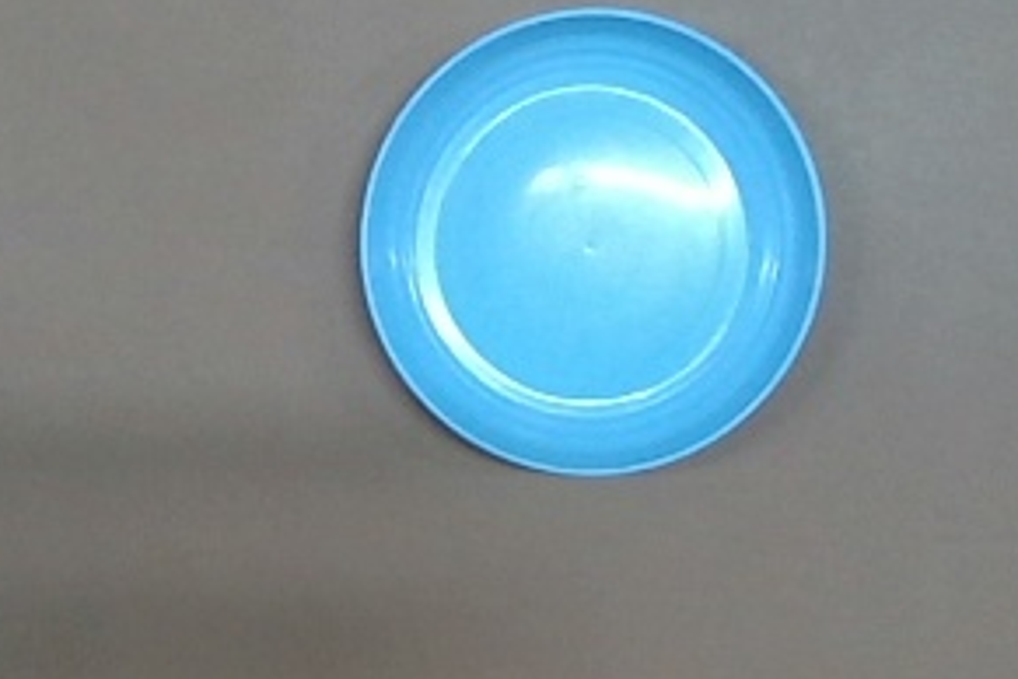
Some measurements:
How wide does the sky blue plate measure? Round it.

8 inches

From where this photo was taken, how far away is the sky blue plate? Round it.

23 inches

